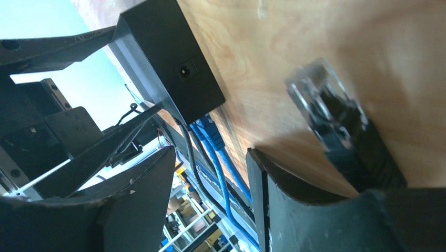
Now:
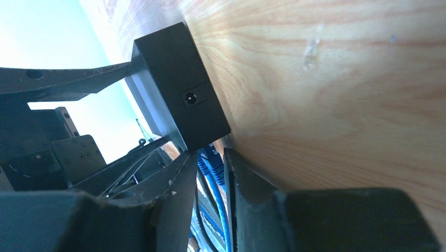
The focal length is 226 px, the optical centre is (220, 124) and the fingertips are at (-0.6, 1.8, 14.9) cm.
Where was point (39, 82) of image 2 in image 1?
[18, 53]
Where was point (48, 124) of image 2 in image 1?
[37, 97]
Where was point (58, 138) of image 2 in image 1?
[50, 111]
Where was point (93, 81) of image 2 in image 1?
[76, 49]
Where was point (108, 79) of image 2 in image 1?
[91, 46]
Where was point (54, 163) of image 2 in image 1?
[52, 137]
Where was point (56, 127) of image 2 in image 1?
[45, 100]
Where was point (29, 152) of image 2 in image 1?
[22, 126]
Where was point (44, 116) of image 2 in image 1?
[31, 89]
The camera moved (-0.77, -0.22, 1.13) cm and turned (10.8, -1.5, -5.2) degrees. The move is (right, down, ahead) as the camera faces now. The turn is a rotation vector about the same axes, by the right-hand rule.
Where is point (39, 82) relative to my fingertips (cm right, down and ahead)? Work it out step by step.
Match in image 1: (18, 53)
Lens distortion: small
With the camera's turn undone = (18, 53) rotated by (-10.8, 1.5, 5.2) degrees = (42, 82)
Disparity in x = 42 − 39 = 3 px, too small to triangulate
Depth ≈ 16.2 cm
Right of the camera ≈ -13.1 cm
Down from the camera ≈ -3.1 cm
From the fingertips = (right, down, depth) − fingertips = (-13.1, -3.1, 16.2) − (-0.6, 1.8, 14.9) = (-12.5, -4.9, 1.3) cm
Between the fingers? no
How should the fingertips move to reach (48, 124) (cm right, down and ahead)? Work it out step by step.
Match in image 1: (37, 97)
Lens distortion: small
With the camera's turn undone = (37, 97) rotated by (-10.8, 1.5, 5.2) degrees = (50, 124)
Disparity in x = 50 − 48 = 2 px, too small to triangulate
Depth ≈ 20.2 cm
Right of the camera ≈ -15.6 cm
Down from the camera ≈ 0.0 cm
From the fingertips = (right, down, depth) − fingertips = (-15.6, 0.0, 20.2) − (-0.6, 1.8, 14.9) = (-15.0, -1.8, 5.3) cm
Between the fingers? no
